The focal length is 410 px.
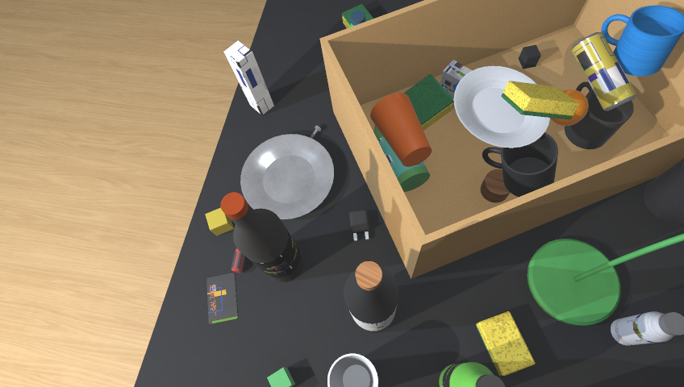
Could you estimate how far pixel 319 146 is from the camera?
2.807ft

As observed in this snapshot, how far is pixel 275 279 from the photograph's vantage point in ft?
2.47

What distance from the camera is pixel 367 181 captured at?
2.663 feet

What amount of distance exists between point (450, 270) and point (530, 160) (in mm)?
252

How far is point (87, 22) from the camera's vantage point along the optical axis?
2.07 meters

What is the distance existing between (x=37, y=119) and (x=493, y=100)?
1992 mm

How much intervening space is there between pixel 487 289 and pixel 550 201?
20.5 centimetres

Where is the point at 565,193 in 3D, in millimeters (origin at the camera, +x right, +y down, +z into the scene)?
(329, -1, 605)

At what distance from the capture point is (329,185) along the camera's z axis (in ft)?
2.68

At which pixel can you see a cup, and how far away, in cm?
[401, 128], 67.6 cm

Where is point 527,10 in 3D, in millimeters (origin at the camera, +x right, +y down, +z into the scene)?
(379, -374, 839)

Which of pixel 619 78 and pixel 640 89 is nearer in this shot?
pixel 619 78

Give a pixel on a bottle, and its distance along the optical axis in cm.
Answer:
[647, 328], 59.7 cm

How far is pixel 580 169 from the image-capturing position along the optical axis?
31.64 inches

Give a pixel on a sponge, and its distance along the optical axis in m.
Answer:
(540,100), 0.616 m

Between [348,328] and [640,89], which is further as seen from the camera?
[640,89]

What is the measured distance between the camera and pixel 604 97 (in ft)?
2.39

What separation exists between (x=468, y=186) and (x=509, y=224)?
0.561 ft

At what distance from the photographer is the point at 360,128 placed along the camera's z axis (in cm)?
66.5

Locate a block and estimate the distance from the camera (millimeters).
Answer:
(529, 56), 877 millimeters
